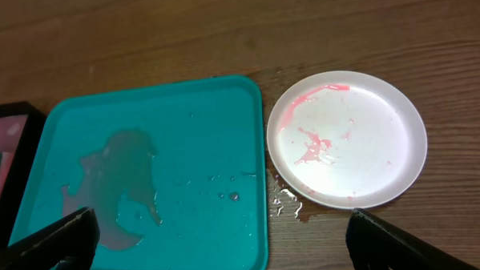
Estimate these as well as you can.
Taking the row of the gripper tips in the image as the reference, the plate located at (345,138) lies above it.
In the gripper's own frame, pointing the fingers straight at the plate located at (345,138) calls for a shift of 6 inches right and 3 inches down.
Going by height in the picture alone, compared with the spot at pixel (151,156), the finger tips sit lower.
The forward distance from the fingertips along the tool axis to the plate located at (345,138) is 9 inches.
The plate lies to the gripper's right.
